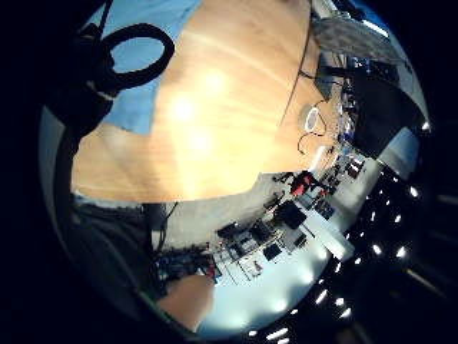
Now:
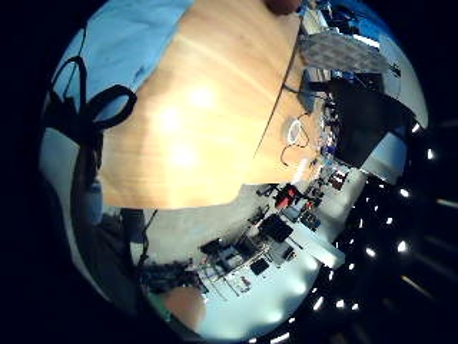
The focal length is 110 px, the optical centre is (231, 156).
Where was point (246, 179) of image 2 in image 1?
[263, 168]
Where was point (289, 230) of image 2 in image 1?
[303, 217]
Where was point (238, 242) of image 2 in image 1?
[253, 227]
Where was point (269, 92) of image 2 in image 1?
[285, 80]
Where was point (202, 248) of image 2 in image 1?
[219, 232]
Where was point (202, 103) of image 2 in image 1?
[216, 99]
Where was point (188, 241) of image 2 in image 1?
[206, 225]
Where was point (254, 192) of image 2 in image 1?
[270, 178]
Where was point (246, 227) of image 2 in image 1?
[262, 212]
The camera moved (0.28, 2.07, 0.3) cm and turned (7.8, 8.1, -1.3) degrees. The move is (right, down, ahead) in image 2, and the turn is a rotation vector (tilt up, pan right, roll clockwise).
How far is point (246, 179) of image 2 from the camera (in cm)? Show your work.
Same point in image 1: (263, 168)
Lens distortion: small
With the camera's turn undone = (263, 168) rotated by (-7.8, -8.1, 1.3) degrees = (247, 183)
Shift in y = 183 - 179 = 4 px, too small to triangulate
Depth ≈ 47.1 cm
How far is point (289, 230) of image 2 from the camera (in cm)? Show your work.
Same point in image 1: (303, 217)
Lens distortion: too large to triangulate
Depth ≈ 182.2 cm
